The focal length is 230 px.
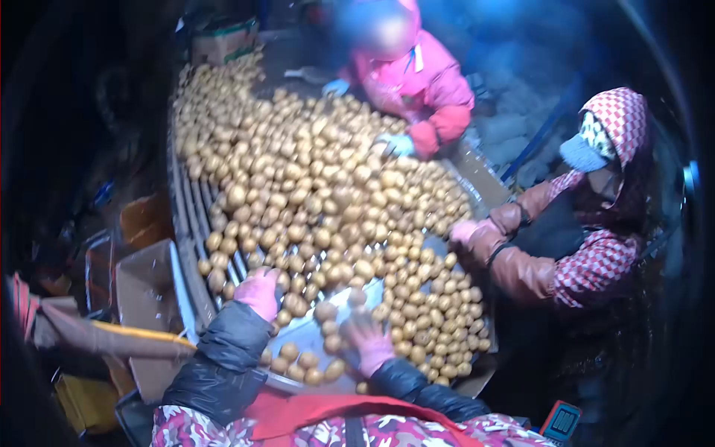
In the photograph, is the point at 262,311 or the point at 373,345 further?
the point at 373,345

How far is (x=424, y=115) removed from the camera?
0.791 metres

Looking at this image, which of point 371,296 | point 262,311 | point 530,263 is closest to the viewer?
point 262,311

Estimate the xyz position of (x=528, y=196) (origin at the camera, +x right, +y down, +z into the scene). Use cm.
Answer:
(60.5, -8.0, 60.3)

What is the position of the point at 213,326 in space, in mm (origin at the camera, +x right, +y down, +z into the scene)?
(-223, 174, 294)

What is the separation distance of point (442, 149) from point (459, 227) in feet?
1.847

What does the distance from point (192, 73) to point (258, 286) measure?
55.10 inches

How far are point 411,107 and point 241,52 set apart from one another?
42.39 inches

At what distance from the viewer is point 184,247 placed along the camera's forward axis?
46.9cm

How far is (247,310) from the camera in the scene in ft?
1.071

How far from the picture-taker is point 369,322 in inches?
19.41

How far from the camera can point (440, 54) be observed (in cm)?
58.5

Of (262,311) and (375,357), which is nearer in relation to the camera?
(262,311)

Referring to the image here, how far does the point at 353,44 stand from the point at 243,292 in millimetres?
954

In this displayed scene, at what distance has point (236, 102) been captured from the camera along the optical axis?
0.760 meters

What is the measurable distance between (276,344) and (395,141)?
0.695 m

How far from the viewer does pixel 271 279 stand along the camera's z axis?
40.0 centimetres

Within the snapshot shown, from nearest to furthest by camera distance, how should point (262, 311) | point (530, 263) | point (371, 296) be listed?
point (262, 311) → point (530, 263) → point (371, 296)

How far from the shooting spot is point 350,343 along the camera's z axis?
18.70 inches

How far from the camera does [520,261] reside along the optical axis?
0.420m

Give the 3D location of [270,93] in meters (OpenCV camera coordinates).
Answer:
(-0.391, -0.620, 0.953)

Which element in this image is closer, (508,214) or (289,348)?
(289,348)

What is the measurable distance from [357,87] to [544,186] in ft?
2.755
